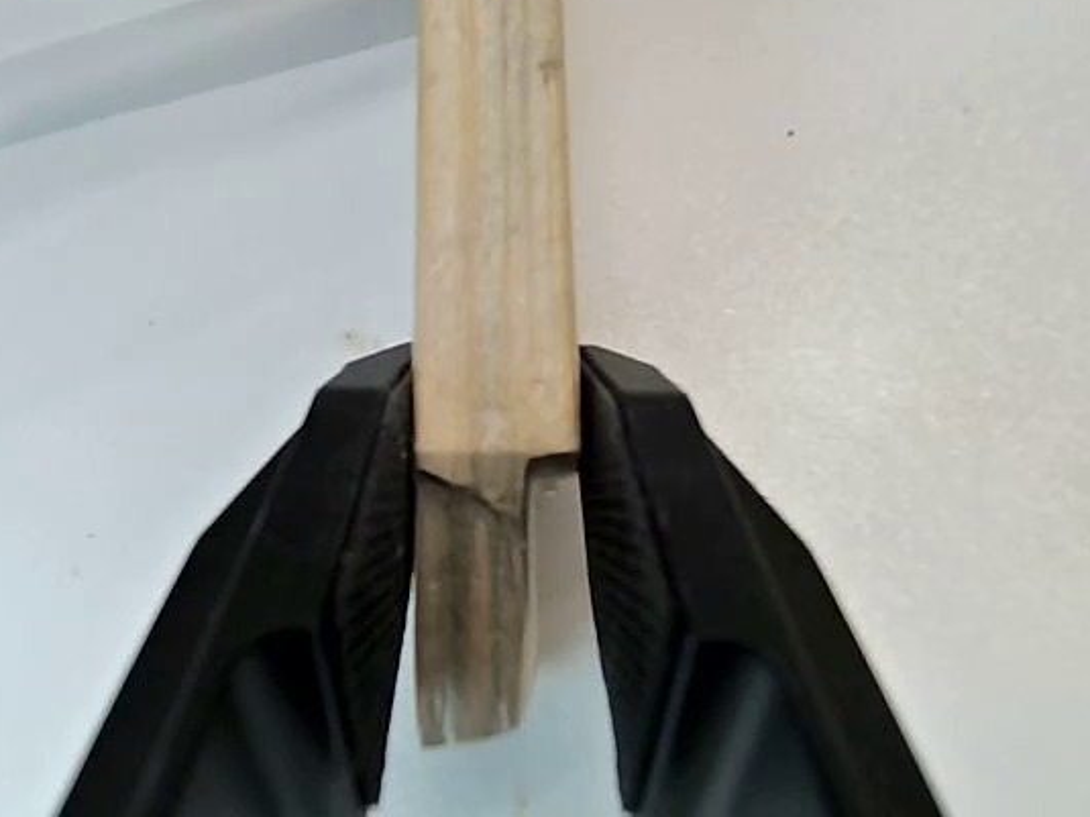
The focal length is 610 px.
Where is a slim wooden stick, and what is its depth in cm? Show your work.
Pixel: (496, 369)
Endpoints: (418, 291), (571, 291)
Apparent span = 571 - 418 = 153 px
Actual span ≈ 2.1 cm
Depth = focal length * actual span / apparent span = 610 * 2.1 / 153 = 8.4 cm
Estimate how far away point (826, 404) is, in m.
0.108
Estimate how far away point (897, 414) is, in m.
0.107
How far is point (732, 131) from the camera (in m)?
0.122
